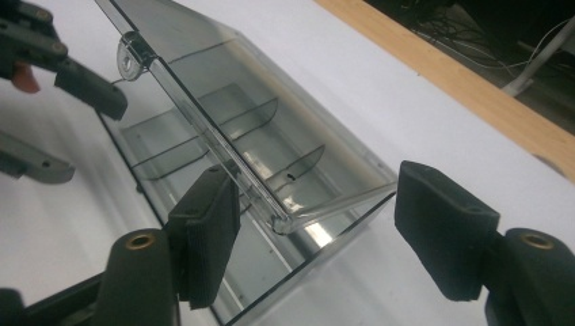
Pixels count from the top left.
distance from camera to the spot at [323, 310] ... 17.9 centimetres
range delta the spot at [536, 132] minus the spot at [15, 159] ... 17.7 centimetres
spatial distance the spot at [510, 48] to the spot at [15, 159] ... 195.0 centimetres
